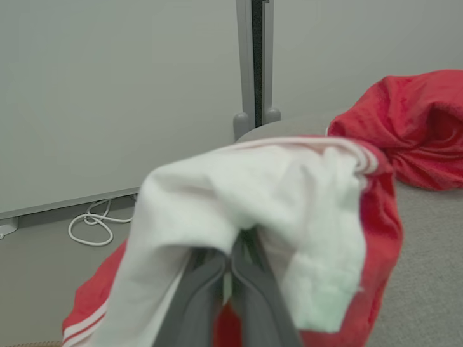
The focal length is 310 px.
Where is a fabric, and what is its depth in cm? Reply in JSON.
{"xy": [426, 115], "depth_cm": 26.3}
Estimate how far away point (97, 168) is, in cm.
76.9
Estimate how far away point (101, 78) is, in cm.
63.7
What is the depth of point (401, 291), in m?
0.228
